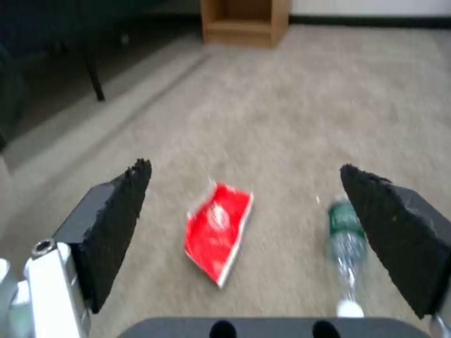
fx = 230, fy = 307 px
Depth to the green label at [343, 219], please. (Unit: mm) 356 mm.
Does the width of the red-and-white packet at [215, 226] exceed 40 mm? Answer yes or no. Yes.
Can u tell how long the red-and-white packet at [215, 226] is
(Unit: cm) 14.7 cm.
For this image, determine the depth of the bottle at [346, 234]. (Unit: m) 0.344 m.
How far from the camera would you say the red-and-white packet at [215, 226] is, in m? 0.400 m.
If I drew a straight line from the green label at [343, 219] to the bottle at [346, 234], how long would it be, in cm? 1.9 cm.
